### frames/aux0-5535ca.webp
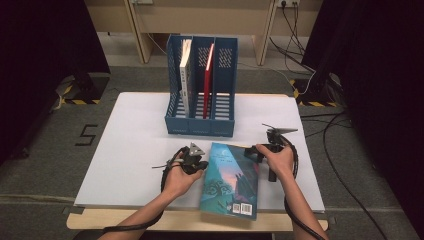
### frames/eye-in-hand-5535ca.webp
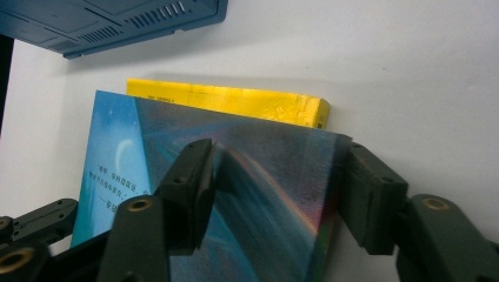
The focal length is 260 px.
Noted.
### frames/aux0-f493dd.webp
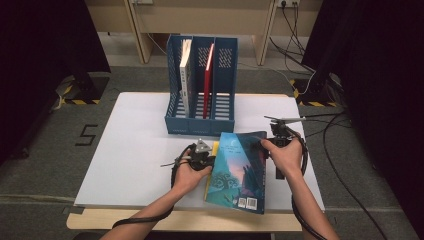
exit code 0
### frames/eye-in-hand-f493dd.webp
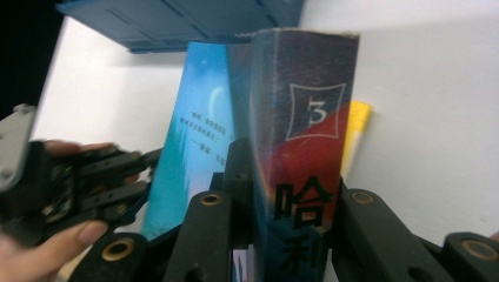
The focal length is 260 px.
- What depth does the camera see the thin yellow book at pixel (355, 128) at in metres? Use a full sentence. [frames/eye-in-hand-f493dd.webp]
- In camera coordinates, the thin yellow book at pixel (355, 128) has a depth of 0.174 m.
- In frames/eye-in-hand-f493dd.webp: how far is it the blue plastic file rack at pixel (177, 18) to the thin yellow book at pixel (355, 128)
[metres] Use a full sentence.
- The real-world distance between the blue plastic file rack at pixel (177, 18) and the thin yellow book at pixel (355, 128) is approximately 0.182 m.
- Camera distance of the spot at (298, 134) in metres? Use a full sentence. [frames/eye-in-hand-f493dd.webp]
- The photo places the spot at (298, 134) at a depth of 0.058 m.
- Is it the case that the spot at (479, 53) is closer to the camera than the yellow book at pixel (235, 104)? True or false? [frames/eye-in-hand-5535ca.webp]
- true
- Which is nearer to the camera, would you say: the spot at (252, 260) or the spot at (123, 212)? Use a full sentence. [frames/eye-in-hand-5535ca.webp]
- Of the spot at (252, 260) and the spot at (123, 212), the lower depth value goes to the spot at (123, 212).
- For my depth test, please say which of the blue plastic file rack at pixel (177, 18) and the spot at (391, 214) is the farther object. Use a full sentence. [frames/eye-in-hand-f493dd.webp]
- Out of the blue plastic file rack at pixel (177, 18) and the spot at (391, 214), the one further from the camera is the blue plastic file rack at pixel (177, 18).
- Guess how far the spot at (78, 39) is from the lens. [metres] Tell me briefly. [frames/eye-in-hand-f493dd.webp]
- The spot at (78, 39) sits 0.459 m from the camera.
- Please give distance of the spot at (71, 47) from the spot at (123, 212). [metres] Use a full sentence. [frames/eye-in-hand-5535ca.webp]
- A string stretched from the spot at (71, 47) to the spot at (123, 212) would measure 0.277 m.
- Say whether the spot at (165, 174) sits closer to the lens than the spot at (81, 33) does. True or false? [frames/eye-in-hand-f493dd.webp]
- true
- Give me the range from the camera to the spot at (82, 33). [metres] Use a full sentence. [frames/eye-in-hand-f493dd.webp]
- The spot at (82, 33) appears at a camera distance of 0.455 m.
